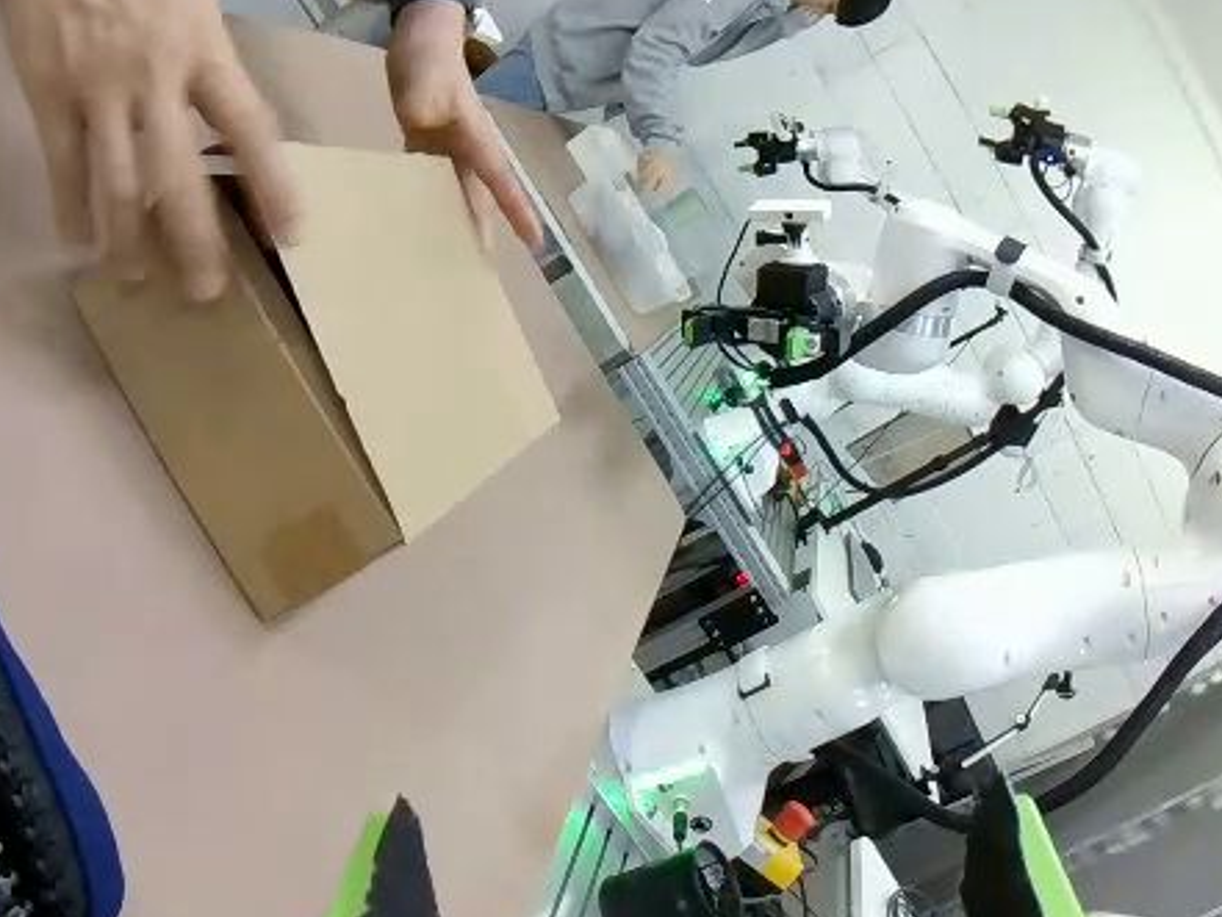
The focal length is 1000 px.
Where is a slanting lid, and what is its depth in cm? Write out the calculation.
Pixel: (414, 322)
Opposite edges: (336, 148), (482, 481)
Apparent size = √((482 - 336)² + (481 - 148)²) = 364 px
Physical size ≈ 17.4 cm
Depth = focal length · physical size / apparent size = 1000 · 17.4 / 364 = 47.8 cm
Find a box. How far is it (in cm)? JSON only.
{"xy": [328, 405], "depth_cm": 39.1}
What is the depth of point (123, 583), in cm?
36.2
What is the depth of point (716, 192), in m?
3.31
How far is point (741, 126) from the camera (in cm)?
321.2
